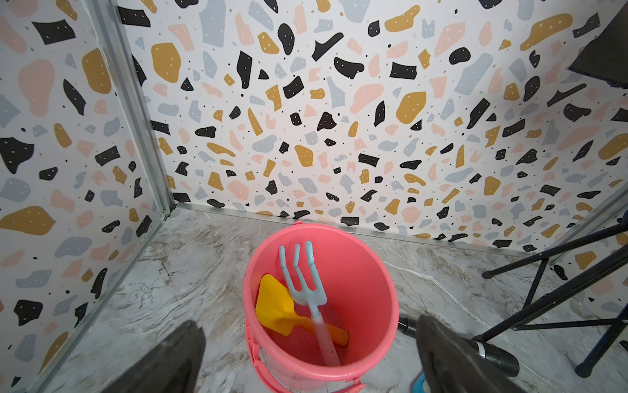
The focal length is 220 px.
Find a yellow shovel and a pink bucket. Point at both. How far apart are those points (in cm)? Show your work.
Yellow shovel: pixel (278, 317), depth ≈ 34.5 cm
Pink bucket: pixel (360, 307), depth ≈ 37.3 cm
Gap across the image ≈ 13.6 cm
Depth gap = 37.3 - 34.5 = 2.8 cm
Distance = √(gap across the image² + depth gap²) = √(13.6² + 2.8²) = 13.9 cm
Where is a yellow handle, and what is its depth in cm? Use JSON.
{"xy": [339, 334], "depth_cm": 38.9}
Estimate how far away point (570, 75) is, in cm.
42.6
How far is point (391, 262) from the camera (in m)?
0.575
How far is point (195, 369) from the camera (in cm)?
8.8
